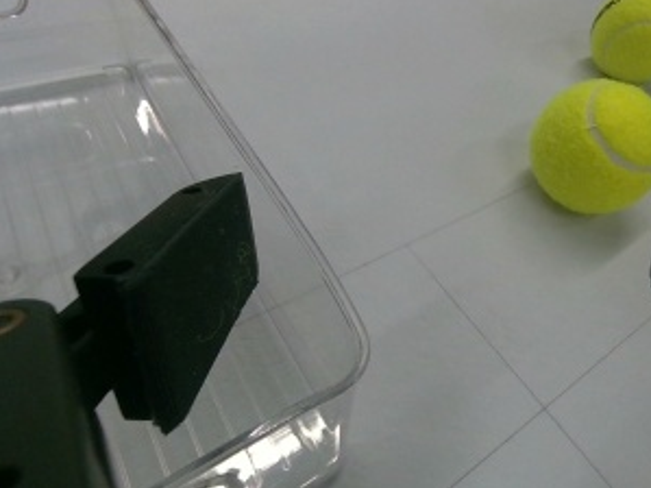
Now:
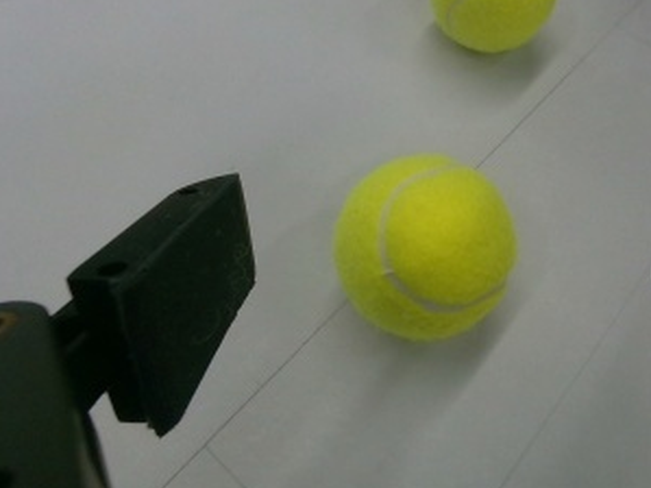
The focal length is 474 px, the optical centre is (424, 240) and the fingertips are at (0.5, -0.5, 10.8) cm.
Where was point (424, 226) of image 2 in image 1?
[622, 102]
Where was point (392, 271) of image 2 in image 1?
[596, 125]
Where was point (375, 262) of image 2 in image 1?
[582, 120]
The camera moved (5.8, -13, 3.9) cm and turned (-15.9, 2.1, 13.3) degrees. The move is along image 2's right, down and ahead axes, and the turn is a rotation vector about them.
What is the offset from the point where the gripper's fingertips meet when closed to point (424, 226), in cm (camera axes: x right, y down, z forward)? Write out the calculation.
In image 1: (622, 102)
Lens distortion: small
With the camera's turn undone = (622, 102) rotated by (15.9, -2.1, -13.3) degrees = (571, -102)
Disparity in y = -102 − 226 = -328 px
Pixels from centre = -102 − 240 = -342 px
Depth = (focal length × move down − pixels from centre × move ahead) / disparity = (474 × (-13) − (-342) × 3.9) / (-328) = (-6162 − (-1333.8)) / (-328) = -4828.2 / (-328) = 14.7 cm
Right of the camera = (x − centre x) × depth / focal length = (424 − 424) × 14.7 / 474 = 0.0 cm
Down from the camera = (y − centre y) × depth / focal length = (226 − 240) × 14.7 / 474 = -0.4 cm
From the fingertips = (right, down, depth) − fingertips = (0.0, -0.4, 14.7) − (0.5, -0.5, 10.8) = (-0.5, 0.1, 3.9) cm
Between the fingers? no
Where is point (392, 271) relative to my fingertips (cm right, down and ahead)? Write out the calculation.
In image 1: (596, 125)
Lens distortion: small
With the camera's turn undone = (596, 125) rotated by (15.9, -2.1, -13.3) degrees = (546, -66)
Disparity in y = -66 − 271 = -337 px
Pixels from centre = -66 − 240 = -306 px
Depth = (focal length × move down − pixels from centre × move ahead) / disparity = (474 × (-13) − (-306) × 3.9) / (-337) = (-6162 − (-1193.4)) / (-337) = -4968.6 / (-337) = 14.7 cm
Right of the camera = (x − centre x) × depth / focal length = (392 − 424) × 14.7 / 474 = -1.0 cm
Down from the camera = (y − centre y) × depth / focal length = (271 − 240) × 14.7 / 474 = 1.0 cm
From the fingertips = (right, down, depth) − fingertips = (-1.0, 1.0, 14.7) − (0.5, -0.5, 10.8) = (-1.5, 1.5, 3.9) cm
Between the fingers? no
